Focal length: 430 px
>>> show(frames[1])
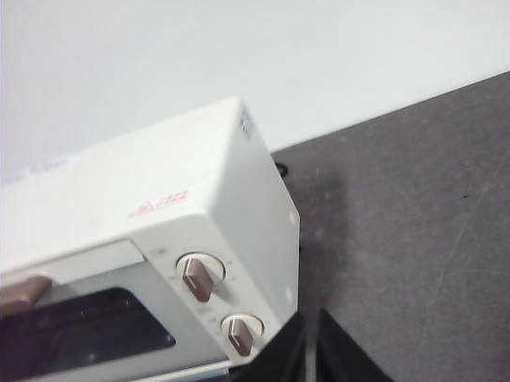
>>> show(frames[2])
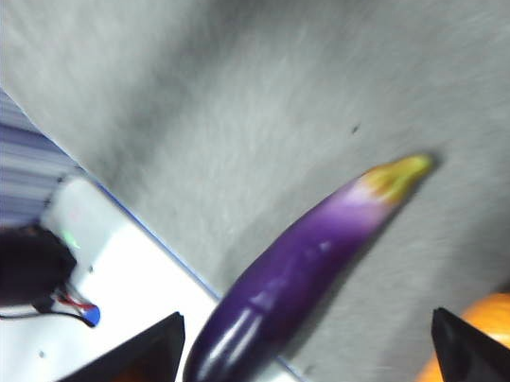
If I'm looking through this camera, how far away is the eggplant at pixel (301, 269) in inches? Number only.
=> 9
